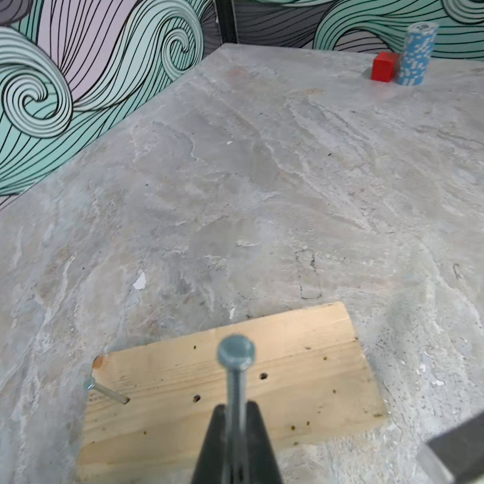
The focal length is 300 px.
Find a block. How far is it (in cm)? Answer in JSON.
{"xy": [387, 58], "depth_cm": 46.4}
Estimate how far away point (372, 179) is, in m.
0.356
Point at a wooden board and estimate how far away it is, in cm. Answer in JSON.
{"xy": [319, 400], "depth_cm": 19.2}
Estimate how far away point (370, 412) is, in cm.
18.3
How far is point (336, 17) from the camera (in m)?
0.600
